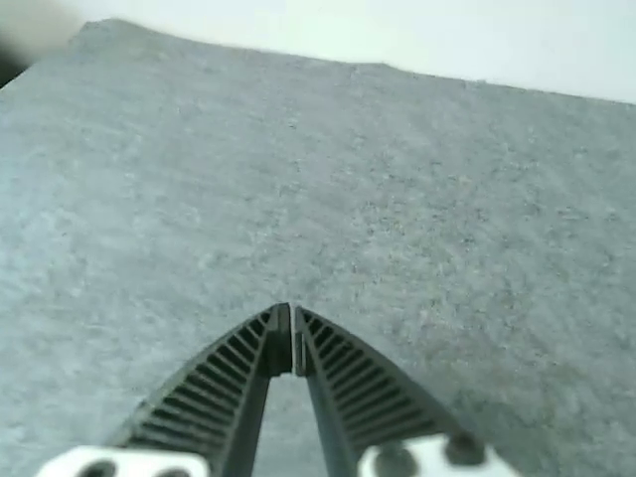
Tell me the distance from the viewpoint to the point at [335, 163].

39.3 centimetres

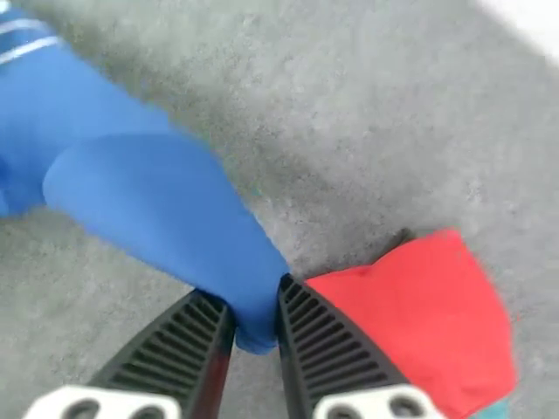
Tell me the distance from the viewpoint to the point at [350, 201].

34.6 centimetres

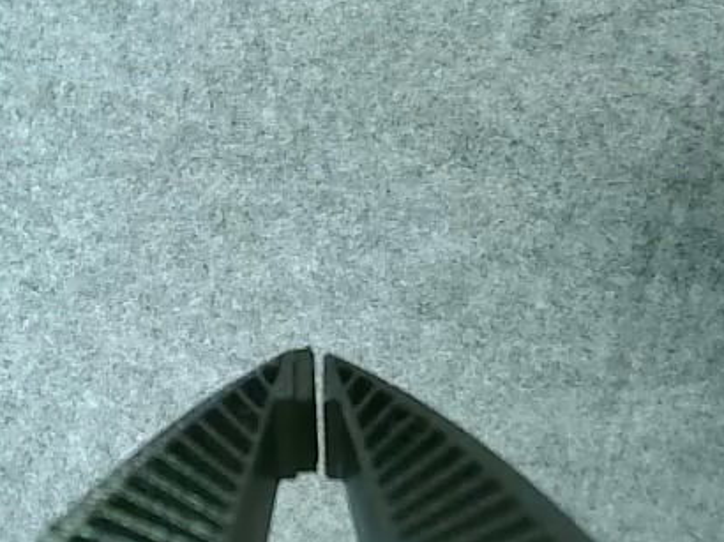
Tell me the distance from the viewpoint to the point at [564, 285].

25.7 centimetres

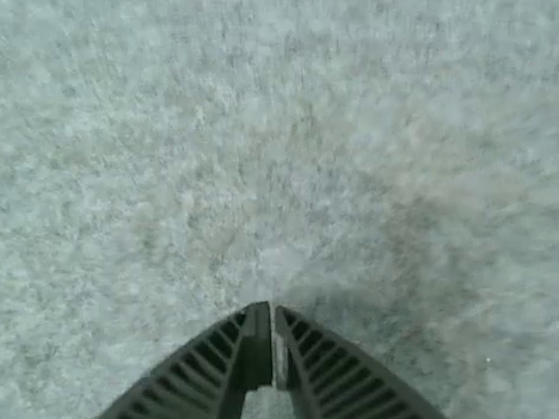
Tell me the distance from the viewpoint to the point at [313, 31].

25.7 centimetres

